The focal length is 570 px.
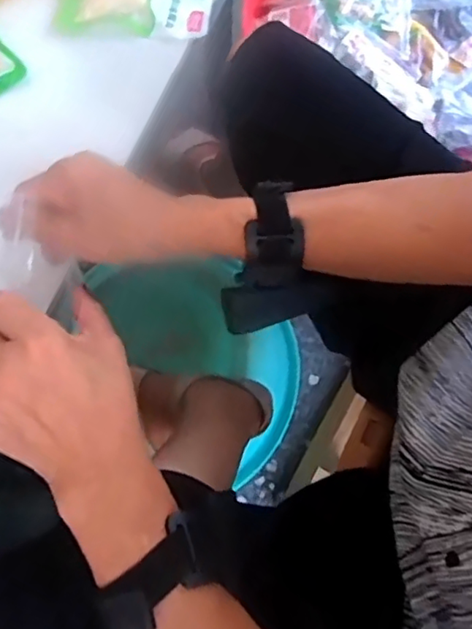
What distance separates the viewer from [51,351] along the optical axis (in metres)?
0.31

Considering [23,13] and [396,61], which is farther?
[396,61]

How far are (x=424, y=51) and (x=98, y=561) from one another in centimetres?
84.2

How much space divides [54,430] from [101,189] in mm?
140

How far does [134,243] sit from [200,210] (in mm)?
47

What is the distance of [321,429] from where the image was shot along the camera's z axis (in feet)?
2.67

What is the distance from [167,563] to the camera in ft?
1.05

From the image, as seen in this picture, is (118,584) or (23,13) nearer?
(118,584)

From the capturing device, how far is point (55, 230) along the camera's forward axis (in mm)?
342

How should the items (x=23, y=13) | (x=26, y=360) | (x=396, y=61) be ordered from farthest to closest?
(x=396, y=61) > (x=23, y=13) > (x=26, y=360)

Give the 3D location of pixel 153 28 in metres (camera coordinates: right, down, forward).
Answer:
(-0.074, -0.256, 0.465)

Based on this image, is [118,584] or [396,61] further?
[396,61]

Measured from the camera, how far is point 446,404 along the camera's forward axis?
16.78 inches

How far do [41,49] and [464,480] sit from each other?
1.505 ft

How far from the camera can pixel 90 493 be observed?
32.5 centimetres

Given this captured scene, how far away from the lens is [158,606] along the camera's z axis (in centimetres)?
31.3

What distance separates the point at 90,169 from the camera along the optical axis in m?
0.34

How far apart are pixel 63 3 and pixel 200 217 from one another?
283 millimetres

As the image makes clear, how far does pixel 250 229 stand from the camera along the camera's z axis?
1.131 ft

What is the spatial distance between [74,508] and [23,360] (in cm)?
8.8

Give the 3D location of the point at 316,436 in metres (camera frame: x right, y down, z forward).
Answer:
(0.103, 0.151, 0.805)

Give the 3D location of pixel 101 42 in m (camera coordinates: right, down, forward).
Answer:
(-0.120, -0.243, 0.463)

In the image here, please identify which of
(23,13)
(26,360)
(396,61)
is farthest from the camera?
(396,61)
